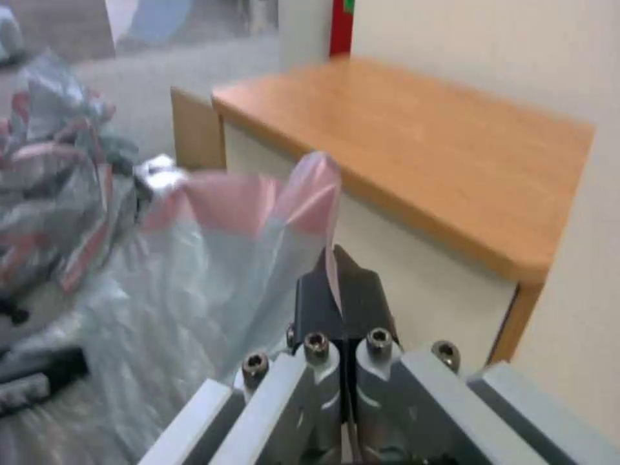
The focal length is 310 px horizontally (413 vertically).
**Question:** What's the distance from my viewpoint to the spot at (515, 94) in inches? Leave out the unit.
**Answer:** 19.3

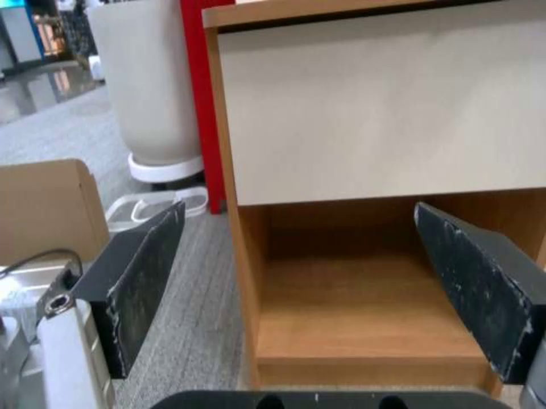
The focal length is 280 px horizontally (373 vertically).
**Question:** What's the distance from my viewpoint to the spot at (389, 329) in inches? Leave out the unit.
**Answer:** 17.8

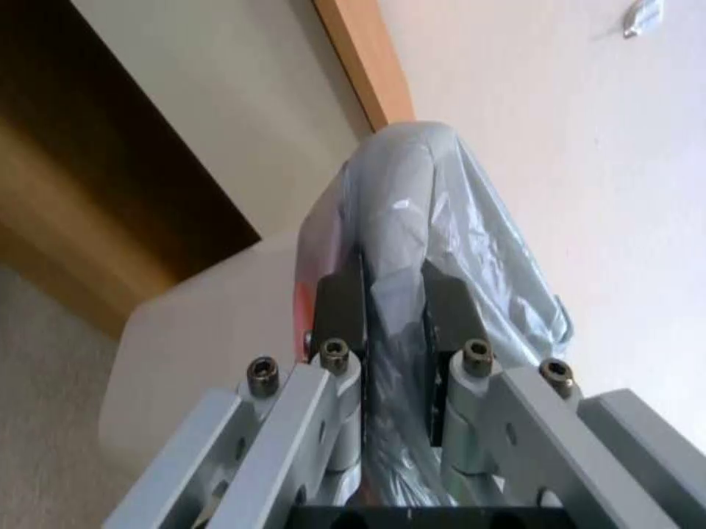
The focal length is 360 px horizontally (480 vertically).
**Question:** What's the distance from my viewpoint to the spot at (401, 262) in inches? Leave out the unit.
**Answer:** 4.5

